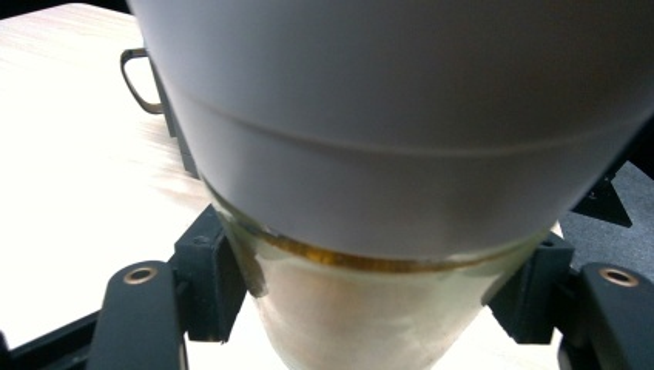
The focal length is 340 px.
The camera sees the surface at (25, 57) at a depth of 39.8 cm.
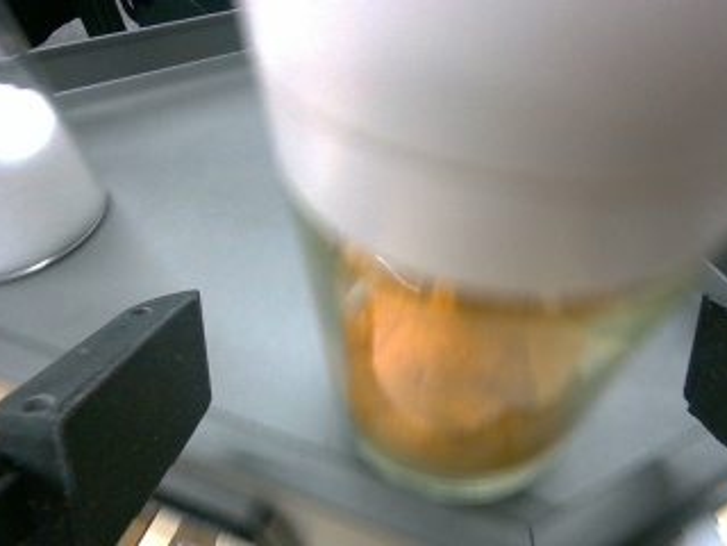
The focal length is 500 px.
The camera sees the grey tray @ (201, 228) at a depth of 22.7 cm.
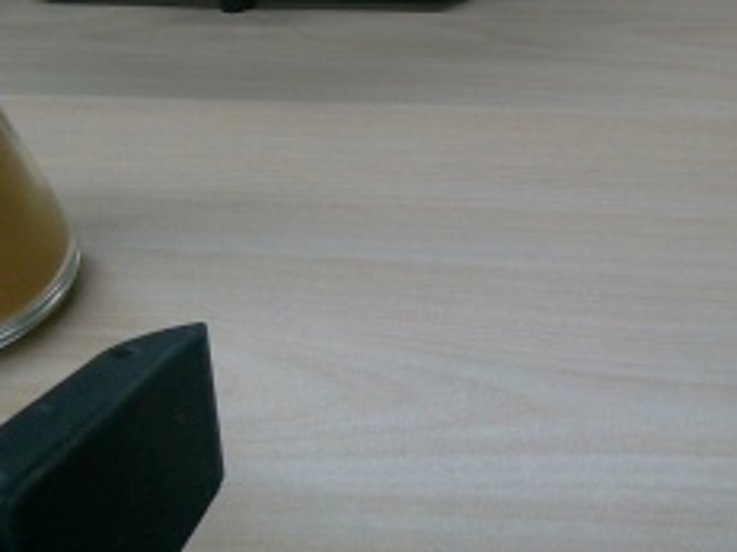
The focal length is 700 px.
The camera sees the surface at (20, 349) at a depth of 18.4 cm.
